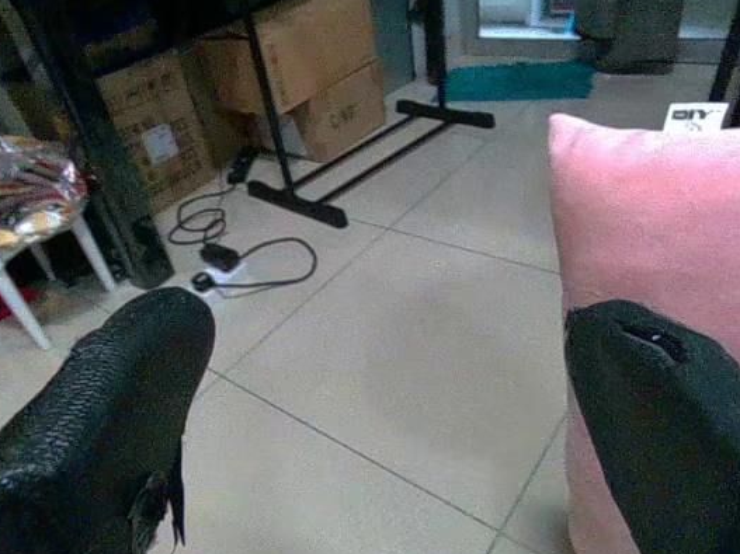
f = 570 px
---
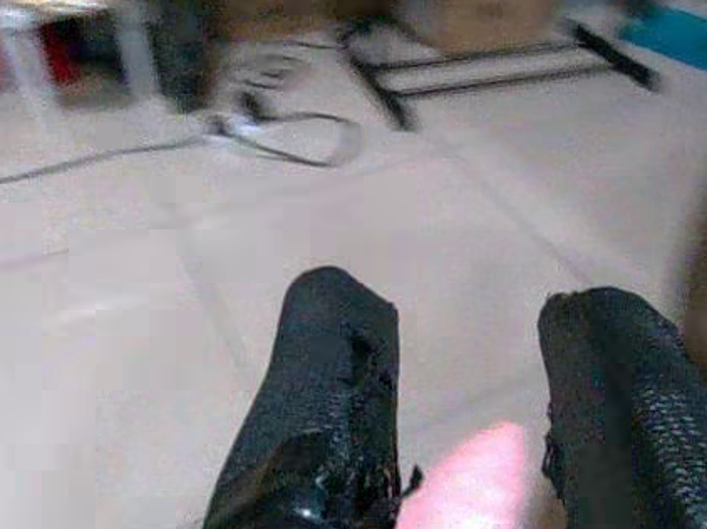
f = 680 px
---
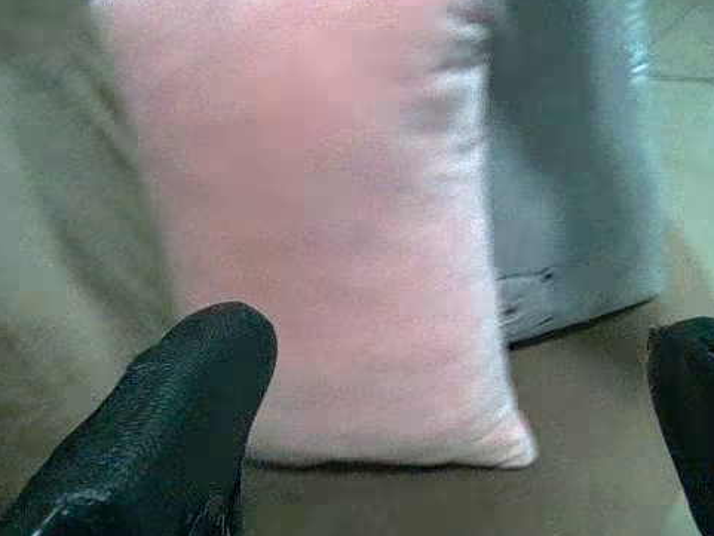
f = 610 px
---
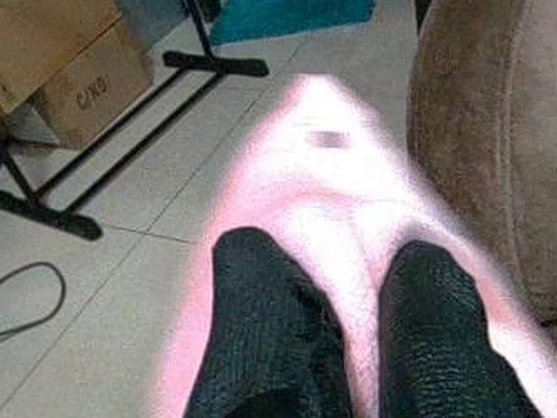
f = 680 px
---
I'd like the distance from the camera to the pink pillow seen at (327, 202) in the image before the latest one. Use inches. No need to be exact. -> About 15 inches.
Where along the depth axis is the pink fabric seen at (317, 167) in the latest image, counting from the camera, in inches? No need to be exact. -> About 5 inches.
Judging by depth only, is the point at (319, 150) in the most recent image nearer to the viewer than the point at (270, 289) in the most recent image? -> No.
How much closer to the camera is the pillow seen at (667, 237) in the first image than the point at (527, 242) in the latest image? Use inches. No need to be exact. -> 8 inches.
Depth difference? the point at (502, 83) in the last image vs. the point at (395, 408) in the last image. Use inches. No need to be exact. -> About 17 inches.
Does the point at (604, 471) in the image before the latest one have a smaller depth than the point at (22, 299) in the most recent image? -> Yes.
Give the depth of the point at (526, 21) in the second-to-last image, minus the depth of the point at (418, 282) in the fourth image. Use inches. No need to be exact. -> 13 inches.
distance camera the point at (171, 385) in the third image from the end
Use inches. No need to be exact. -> About 38 inches.
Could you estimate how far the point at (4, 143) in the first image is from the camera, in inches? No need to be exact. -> About 40 inches.
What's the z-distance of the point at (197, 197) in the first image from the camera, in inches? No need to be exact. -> About 64 inches.
